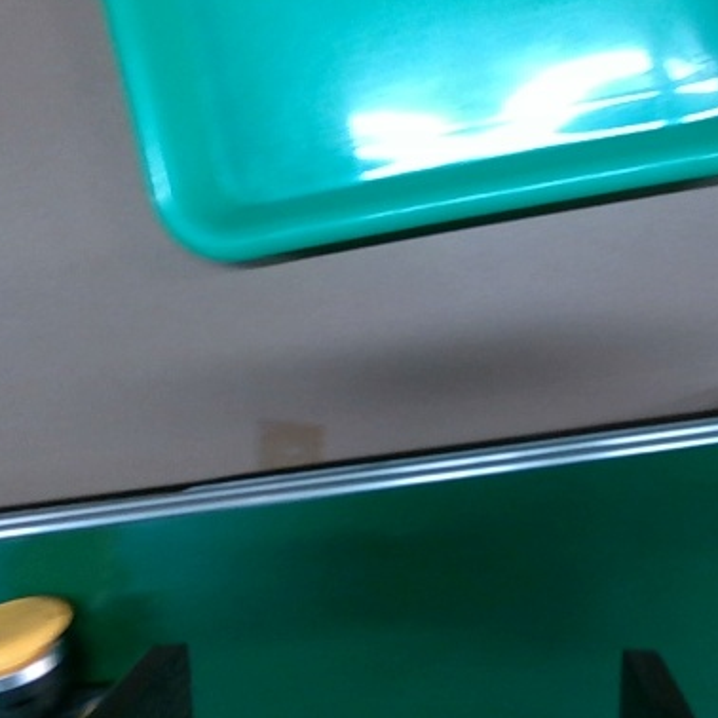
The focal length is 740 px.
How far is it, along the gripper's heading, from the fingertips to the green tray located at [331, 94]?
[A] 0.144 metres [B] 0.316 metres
[A]
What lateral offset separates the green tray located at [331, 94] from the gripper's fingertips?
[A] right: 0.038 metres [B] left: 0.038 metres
[B]
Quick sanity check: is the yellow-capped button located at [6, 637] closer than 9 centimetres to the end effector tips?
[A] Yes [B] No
[B]
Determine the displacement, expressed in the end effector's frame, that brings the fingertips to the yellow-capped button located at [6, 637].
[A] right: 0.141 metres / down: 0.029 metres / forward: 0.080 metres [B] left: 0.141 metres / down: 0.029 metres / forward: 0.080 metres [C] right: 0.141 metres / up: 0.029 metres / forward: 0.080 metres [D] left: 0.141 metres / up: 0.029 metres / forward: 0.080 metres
[B]
